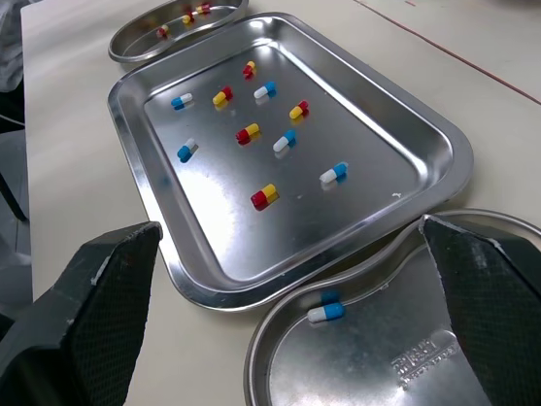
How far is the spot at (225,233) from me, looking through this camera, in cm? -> The spot at (225,233) sits about 26.9 cm away.
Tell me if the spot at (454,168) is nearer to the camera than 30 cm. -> Yes.
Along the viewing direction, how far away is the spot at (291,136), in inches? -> 12.3 in.
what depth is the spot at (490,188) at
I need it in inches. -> I'd say 9.5 in.
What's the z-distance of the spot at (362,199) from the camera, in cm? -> Roughly 26.2 cm from the viewpoint.
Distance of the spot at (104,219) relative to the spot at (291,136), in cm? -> Roughly 16.4 cm in a straight line.
